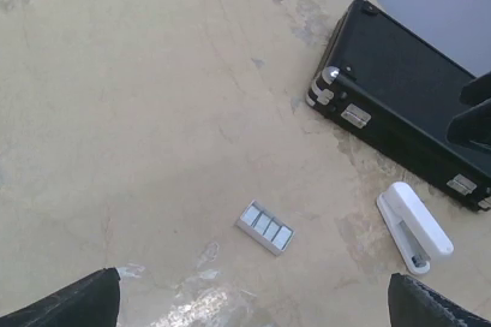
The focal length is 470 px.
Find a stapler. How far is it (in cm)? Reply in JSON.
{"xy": [421, 241], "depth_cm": 51.6}
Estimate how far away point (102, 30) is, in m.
0.508
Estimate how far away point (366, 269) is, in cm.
51.1
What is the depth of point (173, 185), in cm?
45.4
